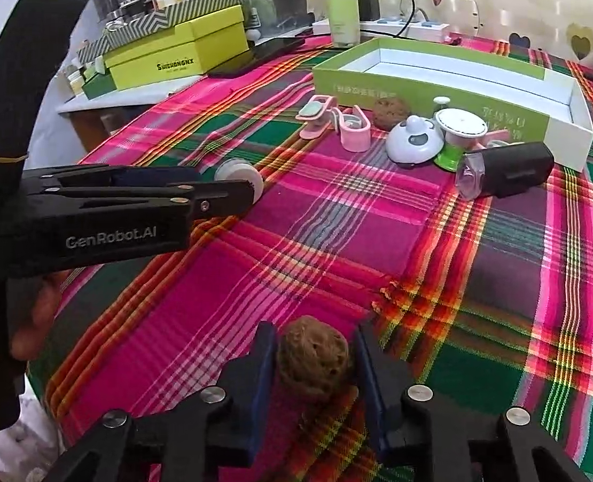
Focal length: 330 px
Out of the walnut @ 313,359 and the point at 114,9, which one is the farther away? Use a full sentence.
For the walnut @ 313,359 versus the point at 114,9, the deeper object is the point at 114,9.
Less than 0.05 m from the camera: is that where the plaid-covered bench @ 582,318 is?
no
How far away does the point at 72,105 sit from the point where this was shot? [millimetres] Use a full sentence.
The point at 72,105 is at a depth of 701 mm.
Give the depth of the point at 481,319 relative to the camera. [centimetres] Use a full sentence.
The distance between the lens and the point at 481,319 is 12.0 cm.
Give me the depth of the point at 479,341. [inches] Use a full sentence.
The point at 479,341 sits 4.5 in from the camera.
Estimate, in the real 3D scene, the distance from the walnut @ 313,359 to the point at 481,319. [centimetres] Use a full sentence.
A straight line from the walnut @ 313,359 to the point at 481,319 would be 7.7 cm long.
